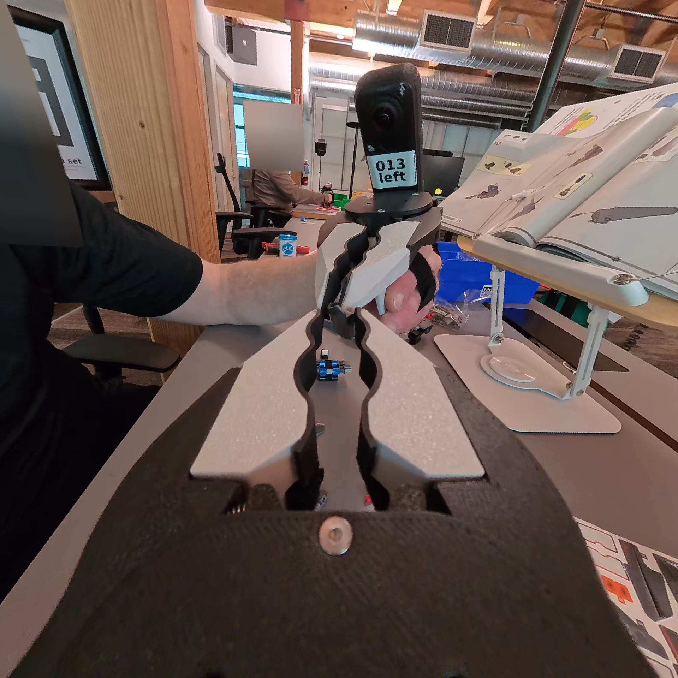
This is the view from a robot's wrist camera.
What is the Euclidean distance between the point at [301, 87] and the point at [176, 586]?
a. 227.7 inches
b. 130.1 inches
a. 227.7 inches

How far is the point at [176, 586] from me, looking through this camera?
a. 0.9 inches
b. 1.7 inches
b. 1.7 inches

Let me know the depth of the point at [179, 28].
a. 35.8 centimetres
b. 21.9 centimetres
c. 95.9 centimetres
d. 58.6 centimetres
d. 58.6 centimetres

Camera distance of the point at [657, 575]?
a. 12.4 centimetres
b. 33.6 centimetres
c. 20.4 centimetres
c. 20.4 centimetres

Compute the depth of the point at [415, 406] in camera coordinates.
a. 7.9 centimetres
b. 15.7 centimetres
a. 7.9 centimetres

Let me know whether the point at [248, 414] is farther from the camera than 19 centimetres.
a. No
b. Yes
a. No

